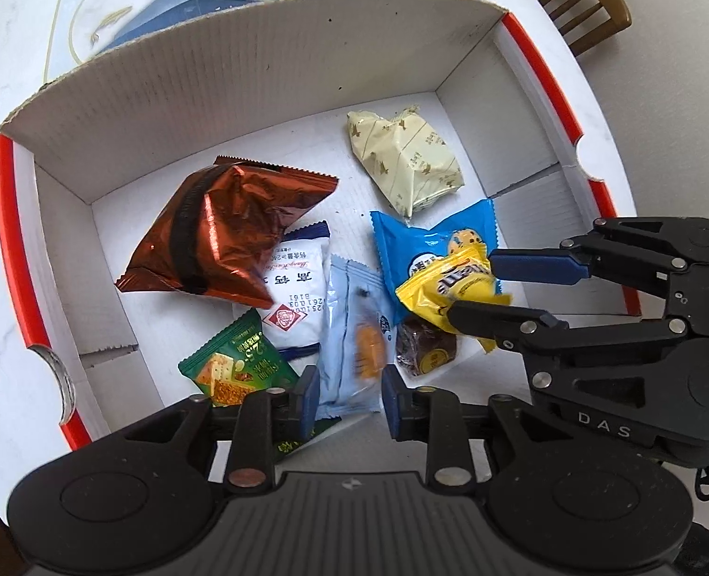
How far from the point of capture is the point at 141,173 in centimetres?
18.2

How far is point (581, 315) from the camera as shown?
208 mm

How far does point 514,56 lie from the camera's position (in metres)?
0.165

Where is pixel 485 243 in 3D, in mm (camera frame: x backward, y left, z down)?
(-202, -80, -27)

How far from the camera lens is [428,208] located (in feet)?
0.786

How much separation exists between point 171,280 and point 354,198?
5.10 inches

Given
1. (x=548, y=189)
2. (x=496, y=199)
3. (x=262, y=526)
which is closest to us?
(x=262, y=526)

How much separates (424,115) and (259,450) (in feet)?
0.841

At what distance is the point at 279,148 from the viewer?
21.3 centimetres

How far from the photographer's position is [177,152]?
185 millimetres

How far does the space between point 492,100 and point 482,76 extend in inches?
0.74

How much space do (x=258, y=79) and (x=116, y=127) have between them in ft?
0.256

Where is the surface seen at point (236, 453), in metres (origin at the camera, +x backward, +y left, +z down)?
(-0.068, 0.026, 0.037)

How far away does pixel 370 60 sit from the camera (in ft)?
0.589

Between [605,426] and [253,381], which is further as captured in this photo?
[253,381]

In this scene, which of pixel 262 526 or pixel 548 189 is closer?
pixel 262 526

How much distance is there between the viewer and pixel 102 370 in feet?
0.404

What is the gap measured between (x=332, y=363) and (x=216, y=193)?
0.323 feet

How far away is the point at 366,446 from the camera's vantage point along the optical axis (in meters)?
0.206

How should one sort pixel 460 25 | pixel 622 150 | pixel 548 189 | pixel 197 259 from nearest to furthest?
1. pixel 197 259
2. pixel 460 25
3. pixel 548 189
4. pixel 622 150

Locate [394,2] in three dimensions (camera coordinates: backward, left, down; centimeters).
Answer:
(-13.1, -2.1, -14.2)

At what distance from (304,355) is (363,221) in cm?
9.3

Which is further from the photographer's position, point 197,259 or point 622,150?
point 622,150
